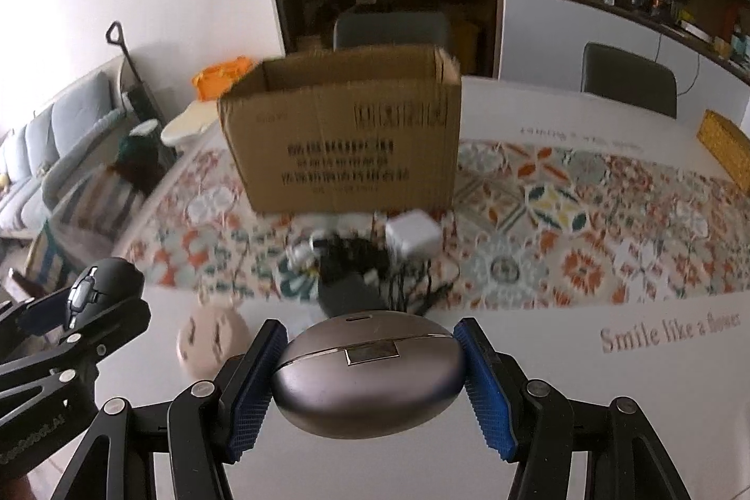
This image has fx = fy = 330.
Input: If a slot were just wide enough for the cardboard box at (357,130) to pass through, could the white charger pass through it too?
Output: yes
Input: Suppose the right arm holds the white charger and the left arm holds the cardboard box at (357,130), each across its width. Which arm has its fingers closer together, right arm or left arm?
Output: right arm
